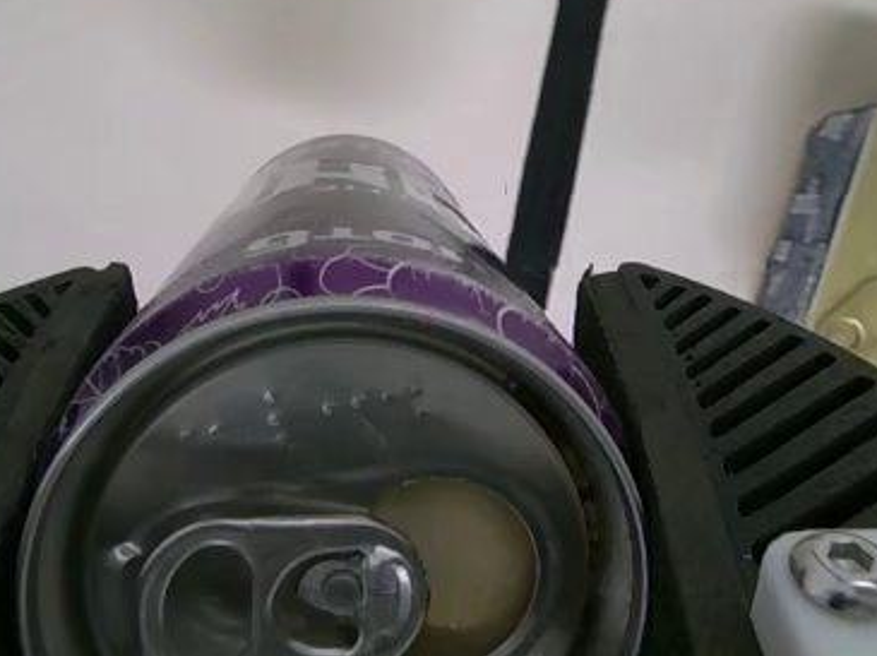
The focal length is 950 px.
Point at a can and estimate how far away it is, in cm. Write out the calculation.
Pixel: (330, 563)
Edges: (46, 472), (625, 472)
Span in the image = 625 - 46 = 579 px
Real span ≈ 5.0 cm
Distance from the camera = focal length * real span / span in the image = 950 * 5.0 / 579 = 8.2 cm
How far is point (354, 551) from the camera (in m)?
0.08
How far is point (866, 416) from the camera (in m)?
0.08
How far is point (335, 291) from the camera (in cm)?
8.5
